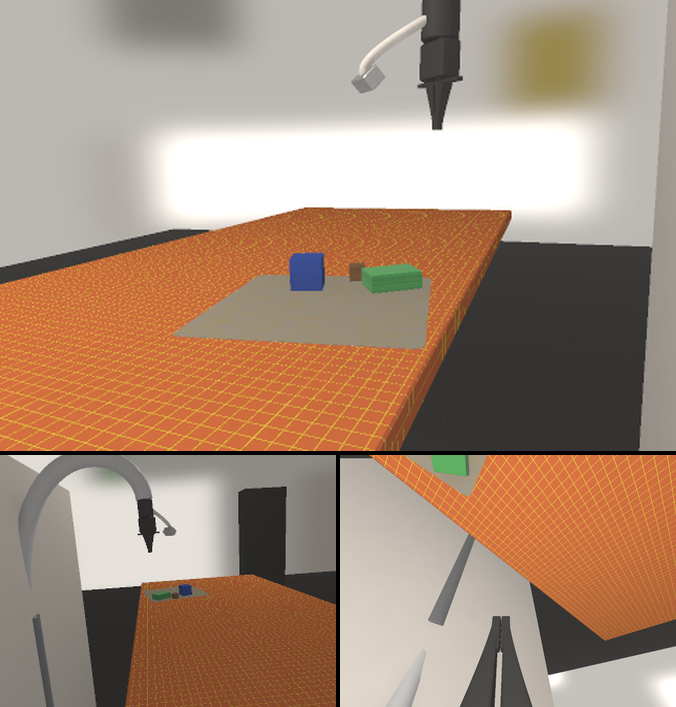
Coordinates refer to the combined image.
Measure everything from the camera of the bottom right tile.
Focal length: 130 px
What's the z-distance of the point at [628, 615] from the camera? Report lengths in mm. Leave out the unit.
500
Which of the point at [584, 529] and the point at [445, 662] is at the front, depth-wise?
point at [584, 529]
How far does the camera sit from the point at [358, 582]? Report lengths in mm. Leave out the unit.
387
